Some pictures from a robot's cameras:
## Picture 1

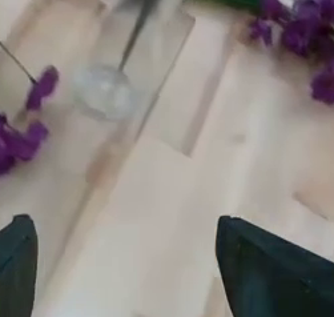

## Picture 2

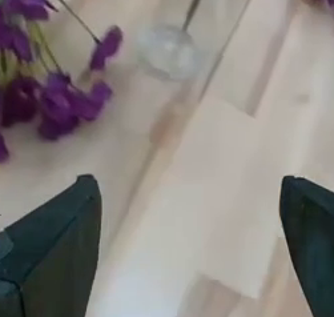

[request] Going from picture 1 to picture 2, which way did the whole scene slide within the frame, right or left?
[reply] Right.
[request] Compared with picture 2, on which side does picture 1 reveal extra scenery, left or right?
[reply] Right.
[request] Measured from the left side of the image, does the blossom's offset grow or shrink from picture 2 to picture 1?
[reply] Shrink.
